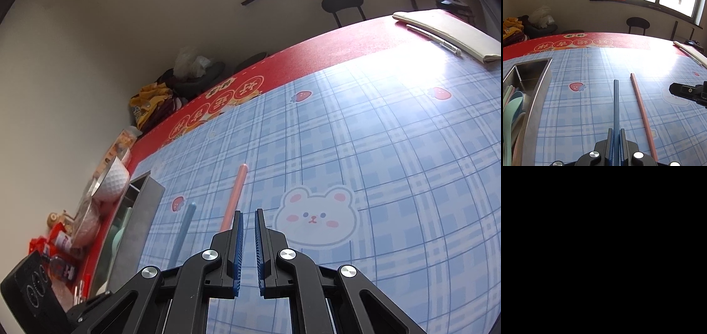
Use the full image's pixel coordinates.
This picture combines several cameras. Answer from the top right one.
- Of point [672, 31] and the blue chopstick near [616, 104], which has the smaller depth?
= blue chopstick near [616, 104]
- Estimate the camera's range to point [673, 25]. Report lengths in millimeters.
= 1195
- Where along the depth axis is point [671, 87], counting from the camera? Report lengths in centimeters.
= 16.1
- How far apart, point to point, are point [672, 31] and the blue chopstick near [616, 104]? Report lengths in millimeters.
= 1553
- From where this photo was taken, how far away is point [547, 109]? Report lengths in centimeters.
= 16.6
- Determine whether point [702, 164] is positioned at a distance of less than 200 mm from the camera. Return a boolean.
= True
